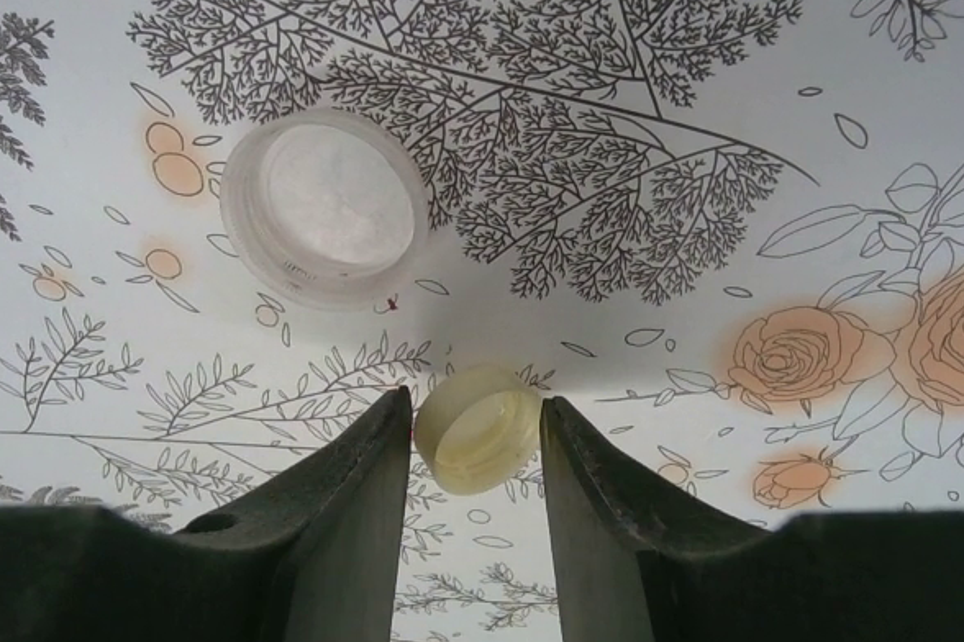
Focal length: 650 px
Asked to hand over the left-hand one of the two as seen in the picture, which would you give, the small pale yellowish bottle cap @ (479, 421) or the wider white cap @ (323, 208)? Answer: The wider white cap.
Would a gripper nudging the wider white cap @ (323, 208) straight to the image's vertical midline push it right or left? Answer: Right.
